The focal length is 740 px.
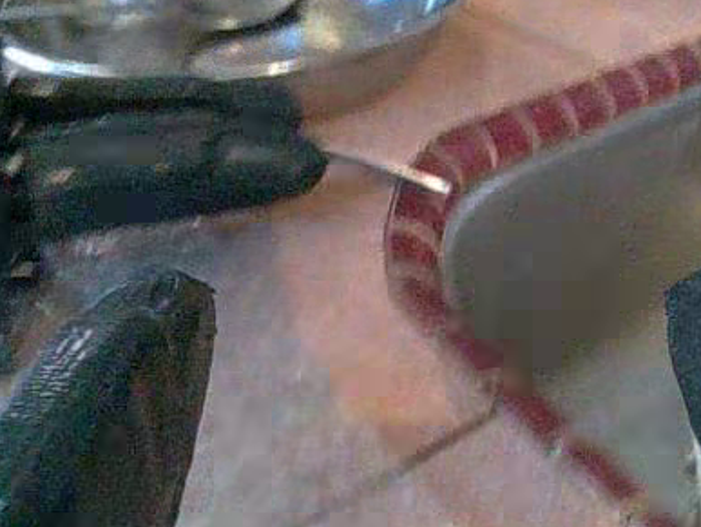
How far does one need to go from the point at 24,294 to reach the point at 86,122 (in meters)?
0.046

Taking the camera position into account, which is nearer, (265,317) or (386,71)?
(265,317)

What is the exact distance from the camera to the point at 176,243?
20.4 cm

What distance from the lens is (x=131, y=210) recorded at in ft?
0.575

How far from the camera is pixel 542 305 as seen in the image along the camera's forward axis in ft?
0.948

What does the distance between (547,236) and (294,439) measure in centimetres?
15.7

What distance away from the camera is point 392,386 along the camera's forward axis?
158 mm

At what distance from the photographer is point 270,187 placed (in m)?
0.184

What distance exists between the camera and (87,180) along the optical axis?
16.7 centimetres

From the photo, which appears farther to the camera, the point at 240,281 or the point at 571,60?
the point at 571,60

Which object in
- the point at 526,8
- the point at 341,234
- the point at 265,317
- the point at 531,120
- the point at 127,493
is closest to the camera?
the point at 127,493

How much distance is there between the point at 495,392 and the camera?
0.155 meters

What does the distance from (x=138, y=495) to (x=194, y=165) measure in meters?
0.112

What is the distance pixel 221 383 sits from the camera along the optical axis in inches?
6.41

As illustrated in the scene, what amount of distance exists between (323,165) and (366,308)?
0.040 m

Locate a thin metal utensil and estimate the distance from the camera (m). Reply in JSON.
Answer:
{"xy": [377, 165], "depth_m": 0.229}

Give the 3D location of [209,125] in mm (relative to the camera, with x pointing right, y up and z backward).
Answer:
(-35, 34, -180)

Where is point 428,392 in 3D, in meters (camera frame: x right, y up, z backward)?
(0.016, -0.027, -0.156)
